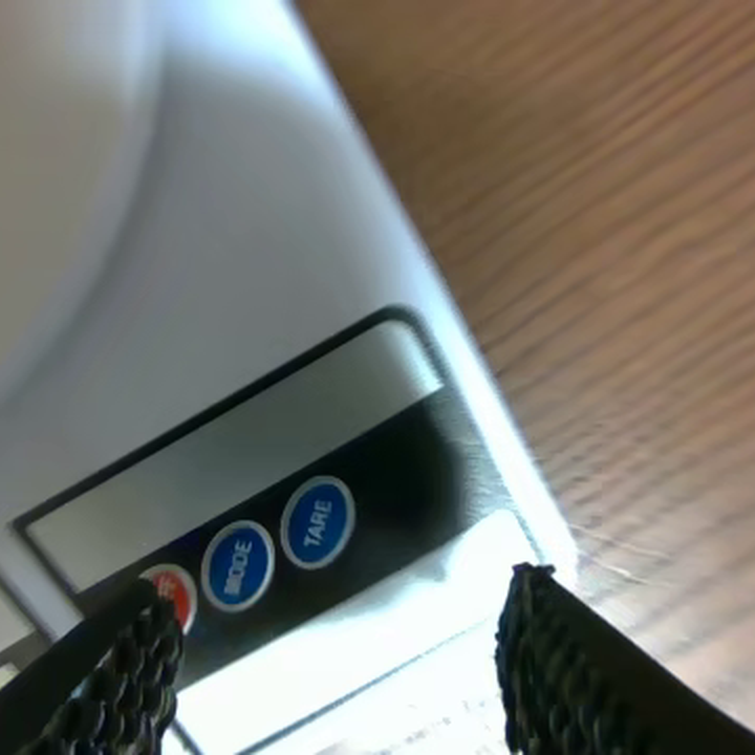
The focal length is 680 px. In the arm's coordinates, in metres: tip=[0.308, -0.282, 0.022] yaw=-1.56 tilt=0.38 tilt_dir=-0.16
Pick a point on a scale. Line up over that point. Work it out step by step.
Scale: pixel (252, 447)
Spot straight below the gripper: (326, 581)
Error right in the picture: about -0.012 m
Error up in the picture: about 0.022 m
Picture right, in the arm's axes = (cos(yaw), sin(yaw)) = (cos(-1.56), sin(-1.56)) = (0.011, -1.000)
Picture up, in the arm's axes = (-sin(yaw), cos(yaw)) = (1.000, 0.011)
Move = error right * picture right + error up * picture up = -0.012 * (0.011, -1.000) + 0.022 * (1.000, 0.011) = (0.022, 0.012) m
Target = tip + move = (0.308, -0.282) + (0.022, 0.012) = (0.330, -0.270) m
Length of the move = sqrt(0.022^2 + 0.012^2) = 0.025 m
Lined up to begin with (within 0.02 m)? 0.025 >= 0.02, so no
